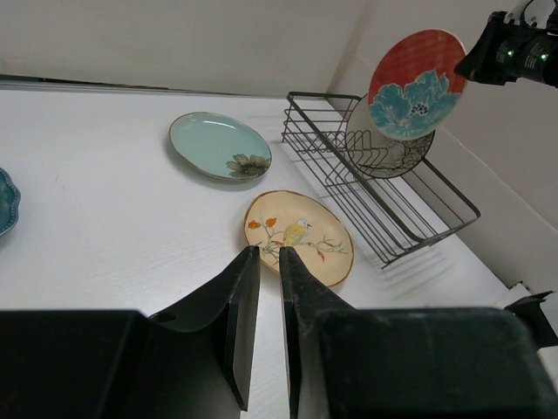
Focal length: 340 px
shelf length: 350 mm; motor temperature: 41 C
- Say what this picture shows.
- A robot gripper holds a patterned plate at a wire dish rack, with more plates lying on a white table.
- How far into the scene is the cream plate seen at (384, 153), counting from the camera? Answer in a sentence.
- In this image, the depth of the cream plate seen at (384, 153) is roughly 75.7 cm.
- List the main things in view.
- plates, a wire dish rack, a white table, robot grippers
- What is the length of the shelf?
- 350 mm
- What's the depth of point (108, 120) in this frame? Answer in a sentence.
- Point (108, 120) is at a depth of 59.8 cm.
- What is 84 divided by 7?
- 12
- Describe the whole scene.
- A white surface against pale walls holds several decorated plates and a dark wire rack. At the upper right, a black gripper holds a red and white plate with a blue flower at the rack. The dark jaws of another gripper fill the bottom of the view.
